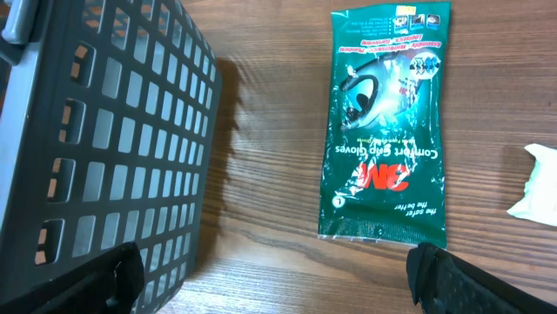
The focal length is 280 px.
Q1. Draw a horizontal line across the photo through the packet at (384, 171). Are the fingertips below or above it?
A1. The fingertips appear below the packet at (384, 171) in the photo.

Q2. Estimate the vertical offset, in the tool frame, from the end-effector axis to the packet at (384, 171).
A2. It's 3.5 inches down.

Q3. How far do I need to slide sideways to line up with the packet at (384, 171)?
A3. Estimate: 4.9 inches to the right.

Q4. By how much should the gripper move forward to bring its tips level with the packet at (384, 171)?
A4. 8.7 inches more.

